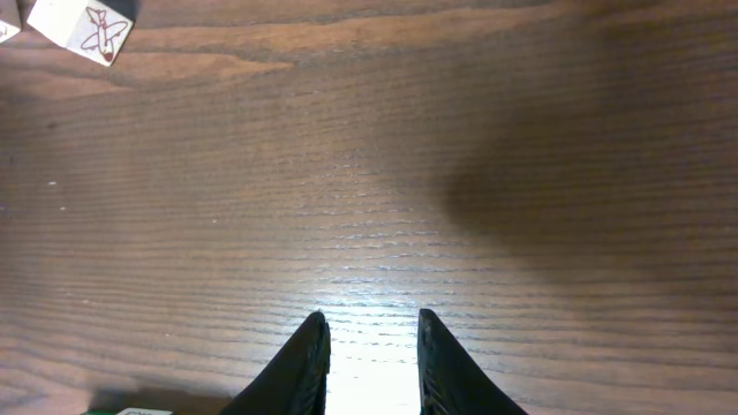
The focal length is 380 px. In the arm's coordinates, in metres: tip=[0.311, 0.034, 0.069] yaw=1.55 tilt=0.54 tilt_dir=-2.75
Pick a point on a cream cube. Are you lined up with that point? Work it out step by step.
Cream cube: pixel (81, 23)
Spot straight below the gripper: (407, 292)
Gap right in the picture ~ -0.164 m
Gap up in the picture ~ 0.134 m
Picture right, in the arm's axes = (cos(yaw), sin(yaw)) = (cos(1.55), sin(1.55)) = (0.021, 1.000)
Picture up, in the arm's axes = (-sin(yaw), cos(yaw)) = (-1.000, 0.021)
Move = gap right * picture right + gap up * picture up = -0.164 * (0.021, 1.000) + 0.134 * (-1.000, 0.021) = (-0.137, -0.161) m
Goal = tip + move = (0.311, 0.034) + (-0.137, -0.161) = (0.174, -0.127) m
Length of the move = sqrt((-0.137)**2 + (-0.161)**2) = 0.211 m
Lined up (within 0.02 m)? 0.211 >= 0.02, so no
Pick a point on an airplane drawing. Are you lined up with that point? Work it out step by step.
Airplane drawing: pixel (98, 42)
Spot straight below the gripper: (407, 292)
Gap right in the picture ~ -0.168 m
Gap up in the picture ~ 0.131 m
Picture right, in the arm's axes = (cos(yaw), sin(yaw)) = (cos(1.55), sin(1.55)) = (0.021, 1.000)
Picture up, in the arm's axes = (-sin(yaw), cos(yaw)) = (-1.000, 0.021)
Move = gap right * picture right + gap up * picture up = -0.168 * (0.021, 1.000) + 0.131 * (-1.000, 0.021) = (-0.135, -0.165) m
Goal = tip + move = (0.311, 0.034) + (-0.135, -0.165) = (0.176, -0.131) m
Length of the move = sqrt((-0.135)**2 + (-0.165)**2) = 0.213 m
Lined up (within 0.02 m)? 0.213 >= 0.02, so no
